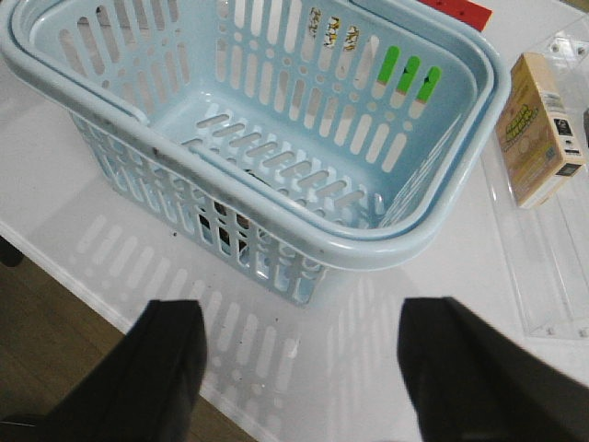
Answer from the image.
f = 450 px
The estimated length of the yellow carton is 15.7 centimeters.
